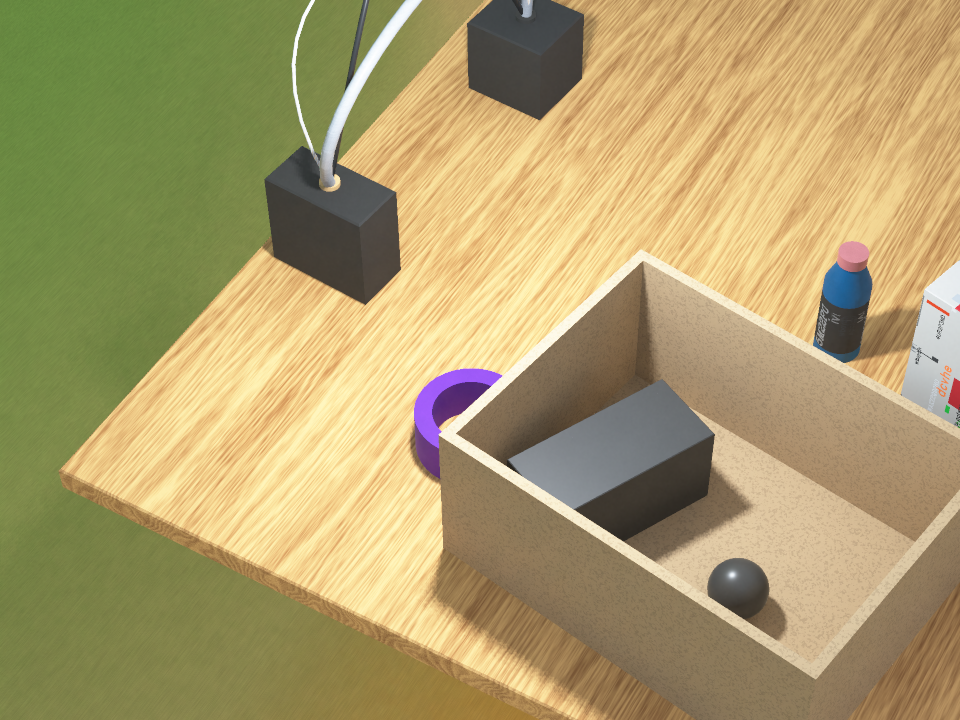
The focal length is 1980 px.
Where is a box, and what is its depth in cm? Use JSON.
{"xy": [626, 462], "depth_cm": 183.3}
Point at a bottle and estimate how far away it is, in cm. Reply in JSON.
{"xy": [844, 303], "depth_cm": 197.4}
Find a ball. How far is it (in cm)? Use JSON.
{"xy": [739, 586], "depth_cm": 179.1}
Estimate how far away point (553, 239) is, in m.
2.165
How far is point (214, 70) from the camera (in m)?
3.329
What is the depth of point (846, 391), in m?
1.819
